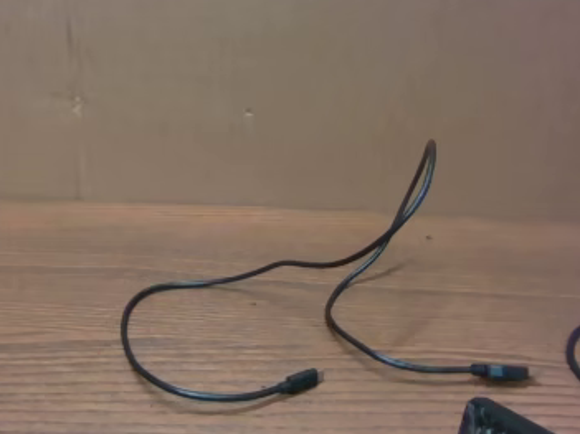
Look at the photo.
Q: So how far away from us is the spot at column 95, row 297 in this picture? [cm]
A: 43 centimeters.
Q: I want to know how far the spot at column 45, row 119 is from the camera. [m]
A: 0.57 meters.
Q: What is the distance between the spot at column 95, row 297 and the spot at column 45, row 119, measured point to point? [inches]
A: 10 inches.
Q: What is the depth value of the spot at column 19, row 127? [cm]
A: 57 centimeters.
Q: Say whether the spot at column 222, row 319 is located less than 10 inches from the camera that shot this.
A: No.
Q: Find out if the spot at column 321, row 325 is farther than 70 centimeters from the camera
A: No.
